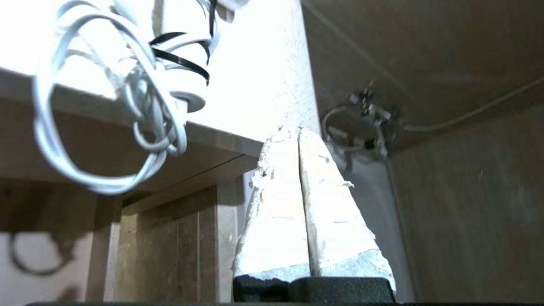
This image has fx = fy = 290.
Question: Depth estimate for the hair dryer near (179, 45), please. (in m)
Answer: ~0.217 metres.

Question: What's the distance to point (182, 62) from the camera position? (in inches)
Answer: ~8.1 inches.

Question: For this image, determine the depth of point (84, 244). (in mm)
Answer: ~637 millimetres.

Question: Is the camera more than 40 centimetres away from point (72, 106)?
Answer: No.

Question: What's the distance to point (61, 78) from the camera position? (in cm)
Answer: ~19.3 centimetres.

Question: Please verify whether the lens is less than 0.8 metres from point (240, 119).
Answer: Yes.

